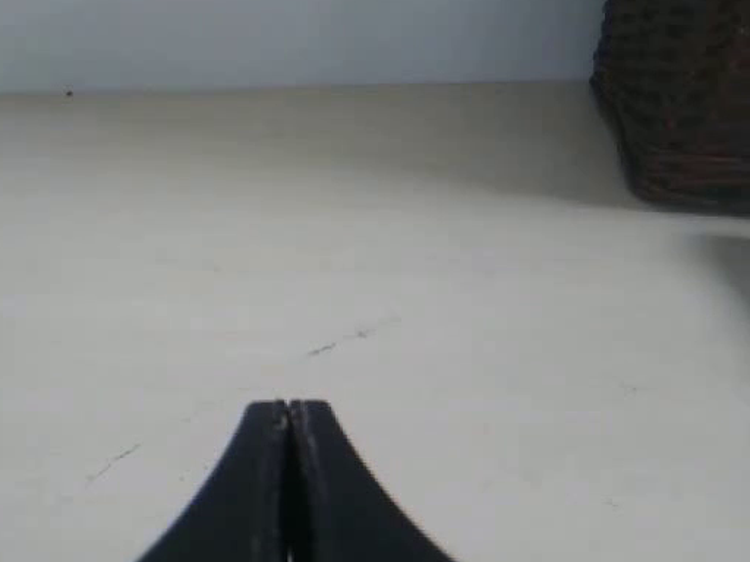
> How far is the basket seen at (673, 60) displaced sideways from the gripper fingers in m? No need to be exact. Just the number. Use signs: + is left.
-0.24
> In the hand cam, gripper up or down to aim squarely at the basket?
up
